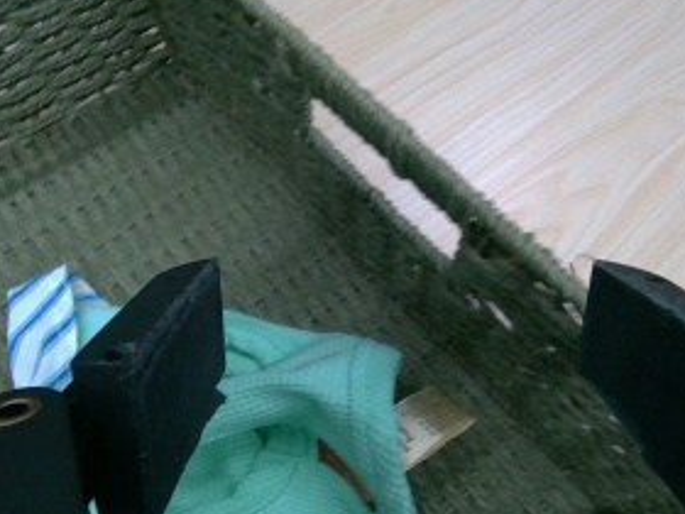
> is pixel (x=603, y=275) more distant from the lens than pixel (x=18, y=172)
No.
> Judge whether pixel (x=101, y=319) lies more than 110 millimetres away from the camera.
Yes.
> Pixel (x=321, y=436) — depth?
In camera coordinates, pixel (x=321, y=436) has a depth of 199 millimetres.
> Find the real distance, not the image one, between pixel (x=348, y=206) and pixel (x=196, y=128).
The real-world distance between pixel (x=348, y=206) and pixel (x=196, y=128) is approximately 126 millimetres.
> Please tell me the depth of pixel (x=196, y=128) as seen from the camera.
The camera's distance to pixel (x=196, y=128) comes out to 306 millimetres.
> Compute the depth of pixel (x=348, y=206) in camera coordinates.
The depth of pixel (x=348, y=206) is 230 millimetres.
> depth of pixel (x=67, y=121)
The depth of pixel (x=67, y=121) is 310 millimetres.
